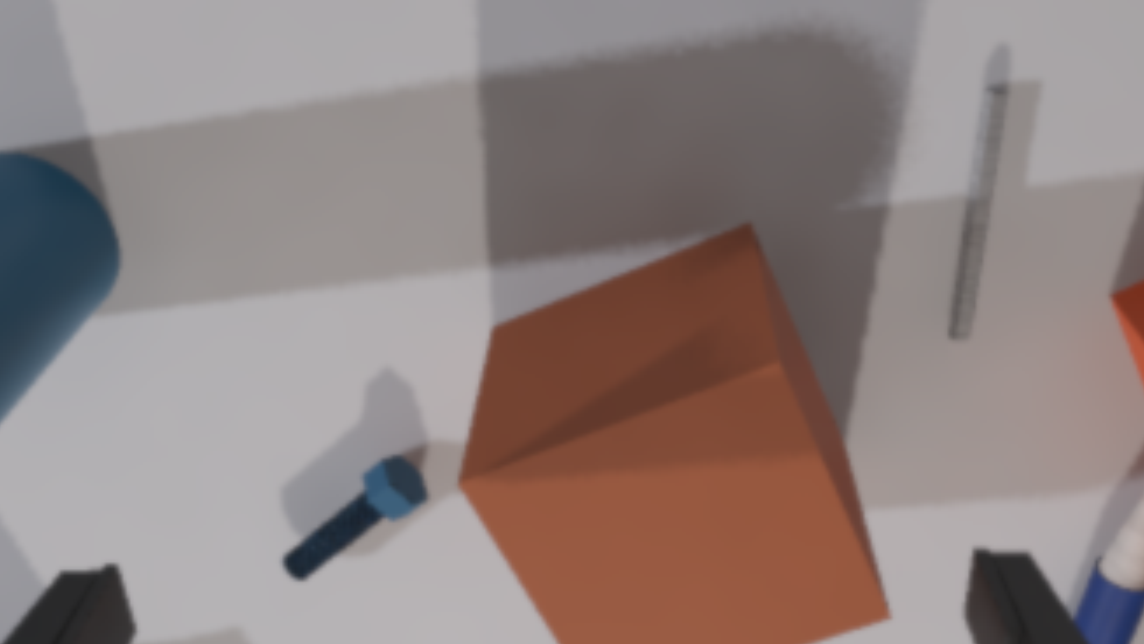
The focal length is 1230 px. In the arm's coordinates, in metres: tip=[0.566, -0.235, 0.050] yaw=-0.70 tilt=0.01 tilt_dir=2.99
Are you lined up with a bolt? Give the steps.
Bolt: at (362, 516)
Where the gripper would land: (559, 480)
Offset right in the image ≈ -0.037 m
Offset up in the image ≈ -0.032 m
Image right, in the arm's axes = (cos(yaw), sin(yaw)) = (cos(-0.70), sin(-0.70)) = (0.765, -0.644)
Image up, in the arm's axes = (-sin(yaw), cos(yaw)) = (0.644, 0.765)
Move = offset right × image right + offset up × image up = -0.037 × (0.765, -0.644) + (-0.032) × (0.644, 0.765) = (-0.049, -0.001) m
New position = tip + move = (0.566, -0.235) + (-0.049, -0.001) = (0.517, -0.236) m
Length of the move = √((-0.049)² + (-0.001)²) = 0.049 m
Lined up (within 0.02 m)? 0.049 ≥ 0.02, so no
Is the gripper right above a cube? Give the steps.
Cube: at (669, 474)
Where the gripper would land: (559, 480)
Offset right in the image ≈ 0.014 m
Offset up in the image ≈ 0.001 m
Image right, in the arm's axes = (cos(yaw), sin(yaw)) = (cos(-0.70), sin(-0.70)) = (0.765, -0.644)
Image up, in the arm's axes = (-sin(yaw), cos(yaw)) = (0.644, 0.765)
Move = offset right × image right + offset up × image up = 0.014 × (0.765, -0.644) + 0.001 × (0.644, 0.765) = (0.011, -0.008) m
New position = tip + move = (0.566, -0.235) + (0.011, -0.008) = (0.577, -0.243) m
Length of the move = √(0.011² + (-0.008)²) = 0.014 m
Lined up (within 0.02 m)? 0.014 < 0.02, so yes
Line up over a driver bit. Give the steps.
Driver bit: at (977, 211)
Where the gripper would land: (559, 480)
Offset right in the image ≈ 0.061 m
Offset up in the image ≈ 0.020 m
Image right, in the arm's axes = (cos(yaw), sin(yaw)) = (cos(-0.70), sin(-0.70)) = (0.765, -0.644)
Image up, in the arm's axes = (-sin(yaw), cos(yaw)) = (0.644, 0.765)
Move = offset right × image right + offset up × image up = 0.061 × (0.765, -0.644) + 0.020 × (0.644, 0.765) = (0.060, -0.024) m
New position = tip + move = (0.566, -0.235) + (0.060, -0.024) = (0.626, -0.259) m
Length of the move = √(0.060² + (-0.024)²) = 0.065 m
Lined up already (within 0.02 m)? 0.065 ≥ 0.02, so no
